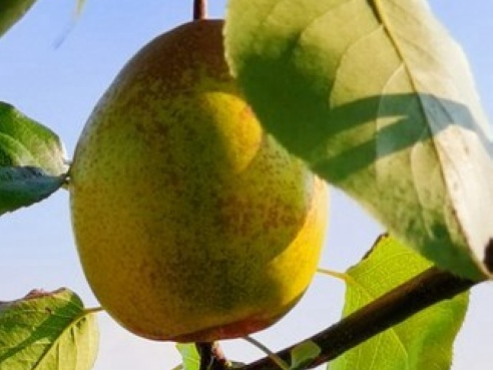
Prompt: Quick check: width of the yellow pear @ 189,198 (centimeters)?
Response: 7.5 centimeters

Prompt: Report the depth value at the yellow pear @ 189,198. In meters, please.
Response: 0.494 meters

